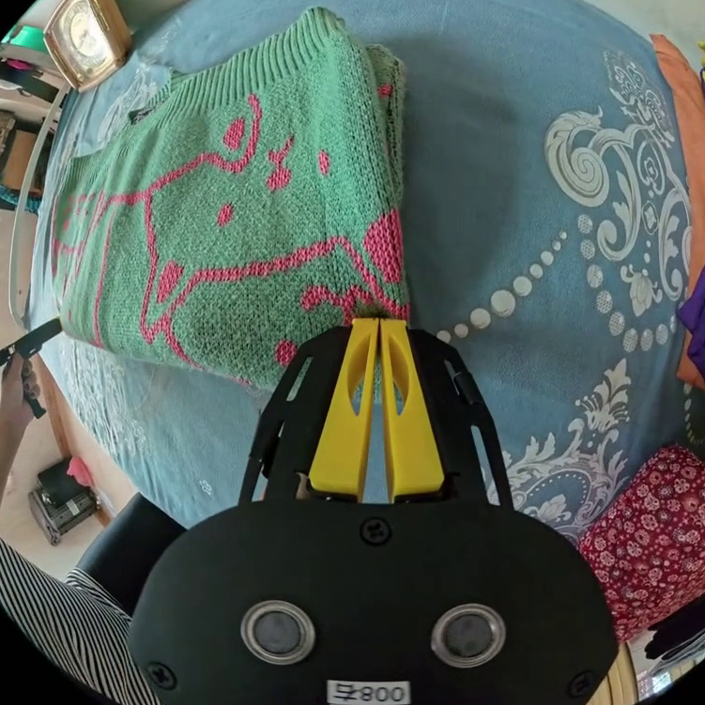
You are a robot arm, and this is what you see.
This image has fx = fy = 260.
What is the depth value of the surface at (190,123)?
~184 mm
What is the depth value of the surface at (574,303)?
~174 mm
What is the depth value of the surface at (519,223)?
~173 mm
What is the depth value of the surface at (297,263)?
~191 mm
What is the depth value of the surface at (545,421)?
~201 mm
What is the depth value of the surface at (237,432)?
~301 mm
